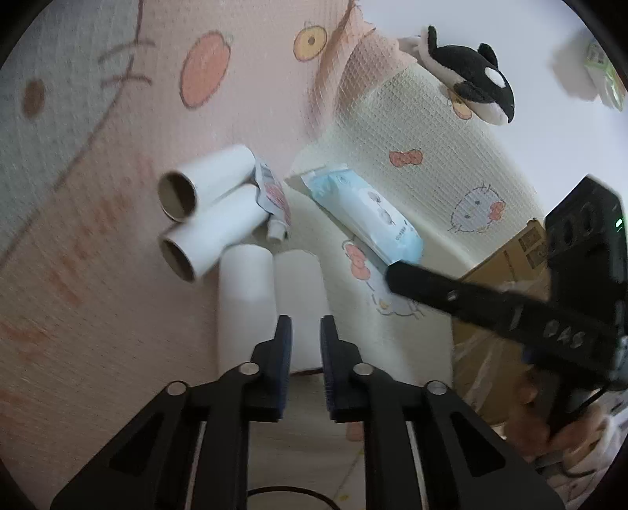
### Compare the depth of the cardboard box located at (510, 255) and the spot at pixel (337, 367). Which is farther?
cardboard box located at (510, 255)

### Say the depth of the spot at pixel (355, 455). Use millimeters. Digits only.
159

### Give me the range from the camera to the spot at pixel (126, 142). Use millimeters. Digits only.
98

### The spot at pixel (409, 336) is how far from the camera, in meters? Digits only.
0.272

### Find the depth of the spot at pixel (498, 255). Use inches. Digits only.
10.8

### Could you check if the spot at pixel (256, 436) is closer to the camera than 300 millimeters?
Yes

